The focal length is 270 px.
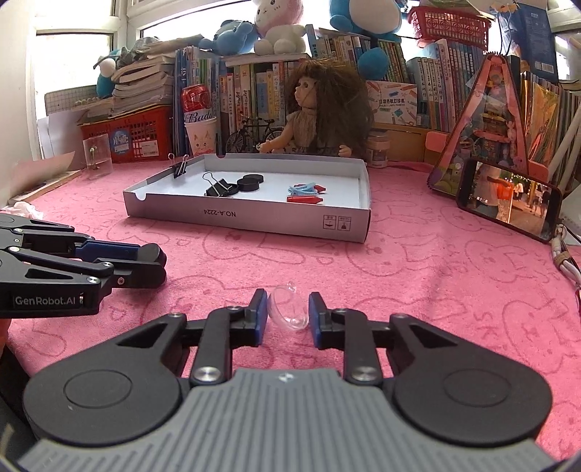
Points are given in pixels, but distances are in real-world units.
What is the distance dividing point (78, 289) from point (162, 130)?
0.643m

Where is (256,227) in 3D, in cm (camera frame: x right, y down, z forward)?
(-3.1, -0.4, 27.7)

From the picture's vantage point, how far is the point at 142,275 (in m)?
0.165

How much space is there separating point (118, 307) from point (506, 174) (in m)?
0.476

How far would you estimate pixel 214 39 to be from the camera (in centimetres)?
57.8

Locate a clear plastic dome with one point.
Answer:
(289, 307)

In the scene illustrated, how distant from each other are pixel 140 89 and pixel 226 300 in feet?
2.211

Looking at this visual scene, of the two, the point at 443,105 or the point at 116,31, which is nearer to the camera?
the point at 443,105

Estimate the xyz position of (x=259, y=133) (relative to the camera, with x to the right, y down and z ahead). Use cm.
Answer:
(-6.8, -23.8, 63.0)

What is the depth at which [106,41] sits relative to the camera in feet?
2.201

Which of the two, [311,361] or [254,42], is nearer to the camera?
[311,361]

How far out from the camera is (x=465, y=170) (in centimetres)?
33.3

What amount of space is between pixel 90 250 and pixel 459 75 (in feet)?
2.397

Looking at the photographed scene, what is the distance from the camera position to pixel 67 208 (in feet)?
1.184

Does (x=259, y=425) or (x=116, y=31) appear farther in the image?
(x=116, y=31)

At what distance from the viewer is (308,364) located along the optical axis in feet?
0.459

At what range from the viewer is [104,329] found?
5.98 inches

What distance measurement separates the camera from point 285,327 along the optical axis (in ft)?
0.512
